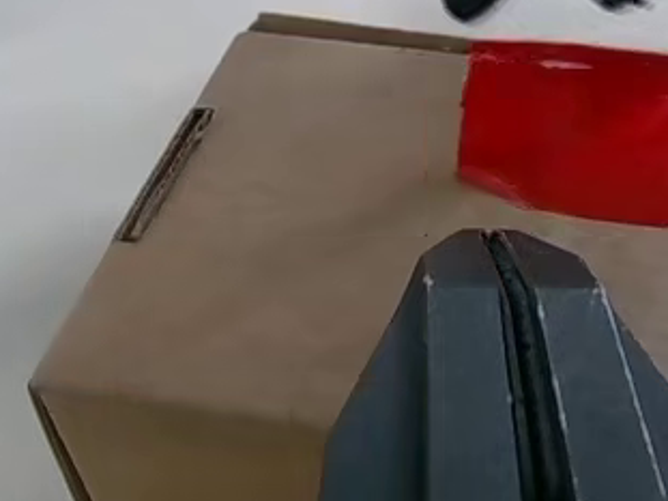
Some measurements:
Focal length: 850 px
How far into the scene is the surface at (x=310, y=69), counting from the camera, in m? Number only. 0.157
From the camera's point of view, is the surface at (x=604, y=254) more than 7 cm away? Yes.
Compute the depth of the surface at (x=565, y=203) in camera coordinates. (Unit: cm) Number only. 12.5
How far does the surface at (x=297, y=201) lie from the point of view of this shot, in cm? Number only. 13.1
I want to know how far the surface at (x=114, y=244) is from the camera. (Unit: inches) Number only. 5.1
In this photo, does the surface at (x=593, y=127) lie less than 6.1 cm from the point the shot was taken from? No.
